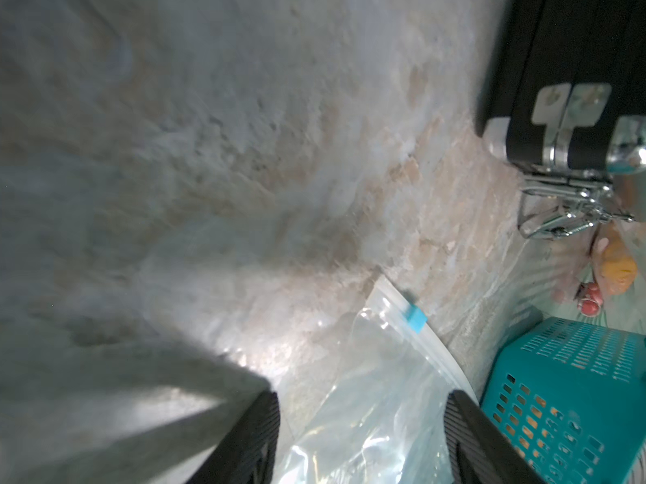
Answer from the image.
forward gap from the gripper tips along the gripper's axis to the flat zipper bag at [381, 376]: 37 mm
the flat zipper bag at [381, 376] L/R of the jaws: right
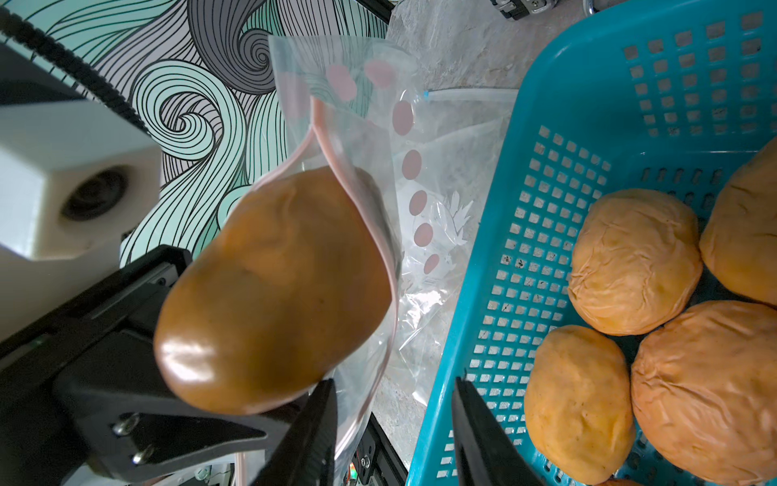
forward gap from the gripper tips along the gripper's axis to the teal basket at [560, 104]: 146 mm
the teal basket at [560, 104] L/R of the jaws: right
